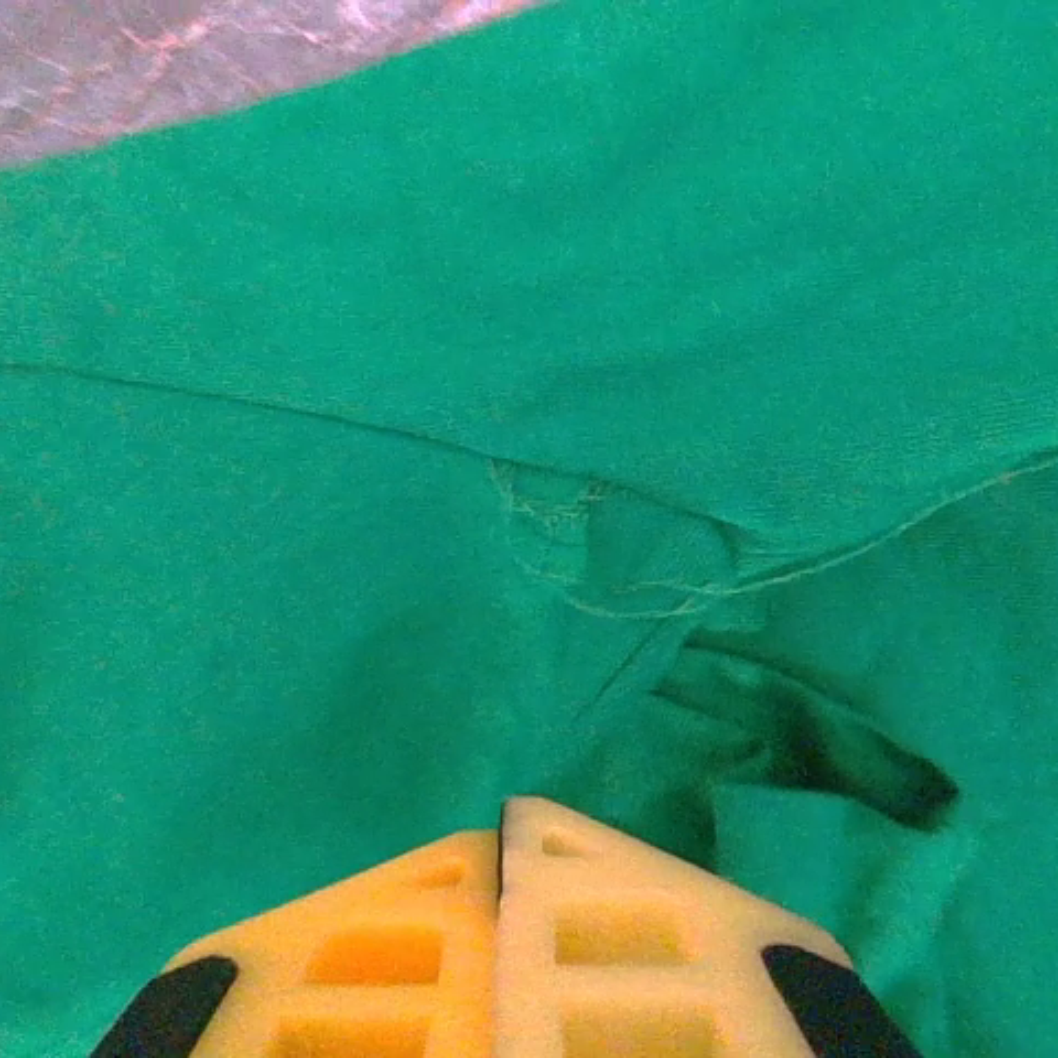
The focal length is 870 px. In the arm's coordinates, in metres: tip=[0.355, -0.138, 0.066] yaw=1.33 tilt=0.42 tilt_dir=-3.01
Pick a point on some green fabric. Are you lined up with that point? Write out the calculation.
Green fabric: pixel (655, 417)
Going straight down, the gripper lands at: (549, 728)
Error right in the picture ≈ 0.017 m
Error up in the picture ≈ 0.049 m
Picture right, in the arm's axes = (cos(yaw), sin(yaw)) = (cos(1.33), sin(1.33)) = (0.238, 0.971)
Picture up, in the arm's axes = (-sin(yaw), cos(yaw)) = (-0.971, 0.238)
Move = error right · picture right + error up · picture up = 0.017 · (0.238, 0.971) + 0.049 · (-0.971, 0.238) = (-0.044, 0.028) m
New position = tip + move = (0.355, -0.138) + (-0.044, 0.028) = (0.311, -0.110) m
Length of the move = √((-0.044)² + 0.028²) = 0.052 m
Lined up (within 0.02 m)? 0.052 ≥ 0.02, so no
